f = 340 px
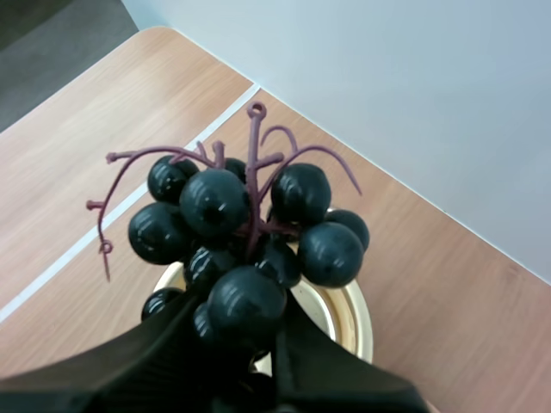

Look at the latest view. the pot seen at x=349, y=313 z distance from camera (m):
0.232
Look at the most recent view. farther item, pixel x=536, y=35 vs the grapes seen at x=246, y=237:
pixel x=536, y=35
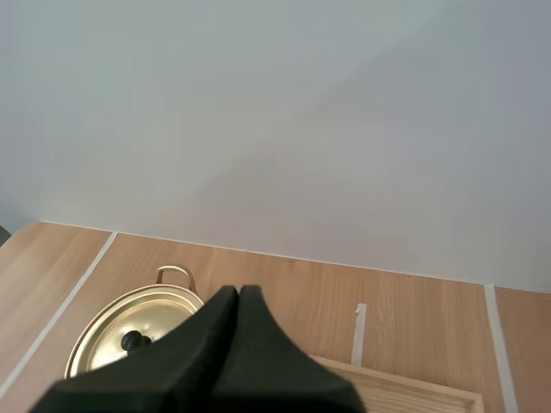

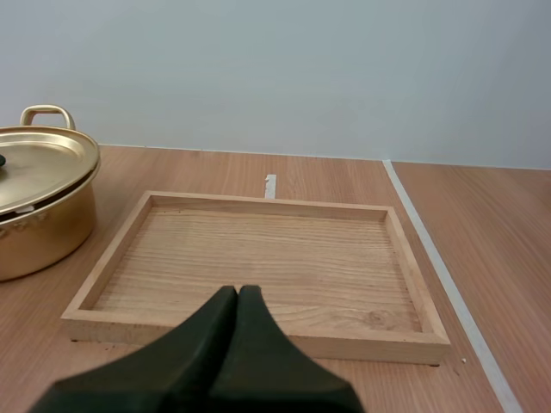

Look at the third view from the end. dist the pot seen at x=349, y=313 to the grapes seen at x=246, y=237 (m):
0.152
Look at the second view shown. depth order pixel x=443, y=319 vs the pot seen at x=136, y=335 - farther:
pixel x=443, y=319
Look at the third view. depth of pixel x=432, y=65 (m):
0.410
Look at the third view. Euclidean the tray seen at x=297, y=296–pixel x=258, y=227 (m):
0.093
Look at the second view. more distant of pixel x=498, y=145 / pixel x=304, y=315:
pixel x=304, y=315
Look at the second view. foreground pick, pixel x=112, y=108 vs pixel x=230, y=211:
pixel x=112, y=108
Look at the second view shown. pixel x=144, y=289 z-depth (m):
0.432
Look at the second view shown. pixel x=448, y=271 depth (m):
0.454
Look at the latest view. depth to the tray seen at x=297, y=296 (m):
0.265
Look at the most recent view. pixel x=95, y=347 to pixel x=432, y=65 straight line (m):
0.458
